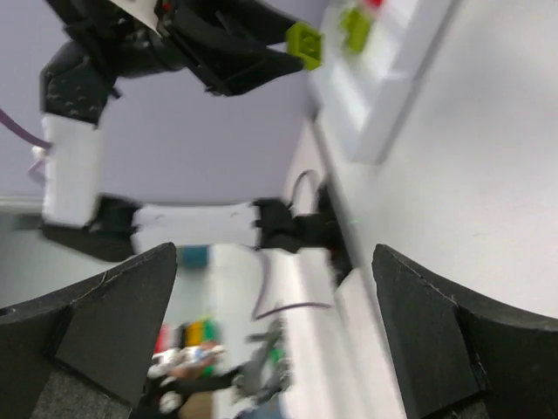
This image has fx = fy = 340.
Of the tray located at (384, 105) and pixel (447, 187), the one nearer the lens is pixel (447, 187).
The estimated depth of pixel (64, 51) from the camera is 13.6 inches.
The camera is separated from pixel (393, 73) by 15.4 inches.
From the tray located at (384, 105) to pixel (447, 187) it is 5.3 inches.
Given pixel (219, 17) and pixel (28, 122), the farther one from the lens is pixel (28, 122).
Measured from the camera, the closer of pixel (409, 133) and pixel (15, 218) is pixel (409, 133).
